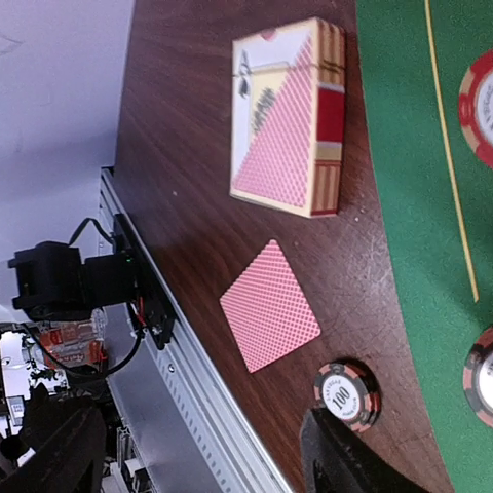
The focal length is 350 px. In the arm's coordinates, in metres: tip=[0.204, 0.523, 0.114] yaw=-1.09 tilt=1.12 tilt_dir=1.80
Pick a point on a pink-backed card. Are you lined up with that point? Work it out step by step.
Pink-backed card: pixel (270, 317)
Spot straight below the gripper: (396, 343)
Gap right in the picture ≈ -0.092 m
Gap up in the picture ≈ -0.018 m, ignoring height (the point only appears above the landing spot because of the viewpoint)
Picture right, in the arm's axes = (cos(yaw), sin(yaw)) = (cos(-1.09), sin(-1.09)) = (0.462, -0.887)
Picture up, in the arm's axes = (-sin(yaw), cos(yaw)) = (0.887, 0.462)
Move = gap right * picture right + gap up * picture up = -0.092 * (0.462, -0.887) + (-0.018) * (0.887, 0.462) = (-0.058, 0.073) m
New position = tip + move = (0.204, 0.523) + (-0.058, 0.073) = (0.146, 0.596) m
Length of the move = sqrt((-0.058)^2 + 0.073^2) = 0.093 m
Lined up (within 0.02 m)? 0.093 >= 0.02, so no
